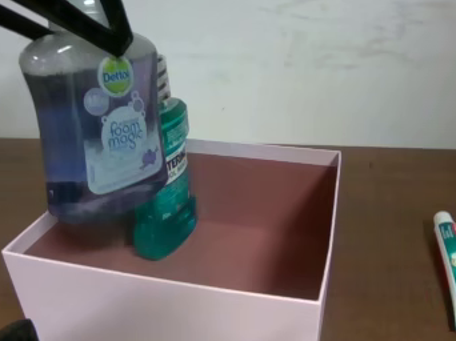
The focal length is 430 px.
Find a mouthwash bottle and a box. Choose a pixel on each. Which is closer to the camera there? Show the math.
Mouthwash bottle: at (164, 225), depth ≈ 38.4 cm
Box: at (200, 320), depth ≈ 24.0 cm
Comparison: 24.0 < 38.4
Closer: box
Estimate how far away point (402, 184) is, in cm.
52.4
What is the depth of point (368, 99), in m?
0.591
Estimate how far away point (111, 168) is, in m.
0.259
